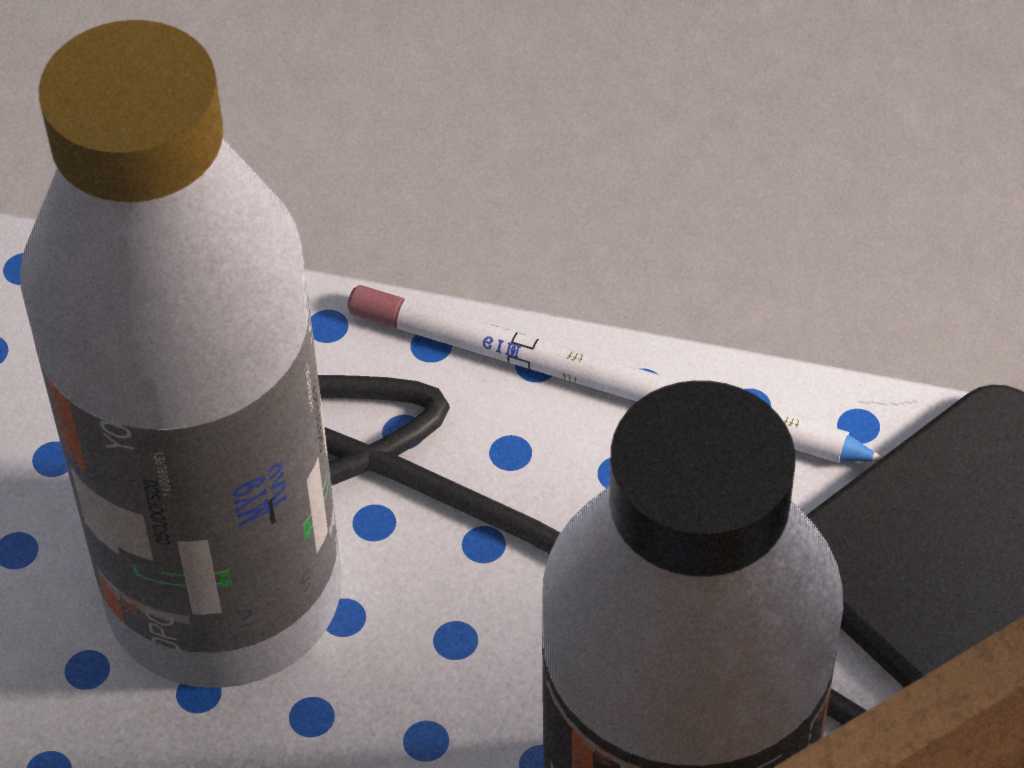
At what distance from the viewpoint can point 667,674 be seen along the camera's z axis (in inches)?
18.11

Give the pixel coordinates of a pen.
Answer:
(569, 363)

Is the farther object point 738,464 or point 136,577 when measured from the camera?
point 136,577

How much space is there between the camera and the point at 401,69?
173.5 cm

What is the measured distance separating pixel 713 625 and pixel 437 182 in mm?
1240

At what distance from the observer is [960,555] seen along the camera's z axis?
0.59 meters

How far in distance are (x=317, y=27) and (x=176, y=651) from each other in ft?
4.00

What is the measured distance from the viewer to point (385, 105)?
1718 millimetres

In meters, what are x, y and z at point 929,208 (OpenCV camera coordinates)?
(0.253, -0.106, 1.663)

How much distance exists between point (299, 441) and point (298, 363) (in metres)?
0.02

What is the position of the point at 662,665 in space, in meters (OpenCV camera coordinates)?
(0.025, 0.047, 0.459)

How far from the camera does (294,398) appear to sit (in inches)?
20.44

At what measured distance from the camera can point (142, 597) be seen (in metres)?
0.56

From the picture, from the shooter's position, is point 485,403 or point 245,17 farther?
point 245,17

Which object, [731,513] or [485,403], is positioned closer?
[731,513]

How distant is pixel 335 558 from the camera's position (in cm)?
58.1

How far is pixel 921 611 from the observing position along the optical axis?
58.1 centimetres

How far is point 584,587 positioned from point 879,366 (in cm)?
114.8
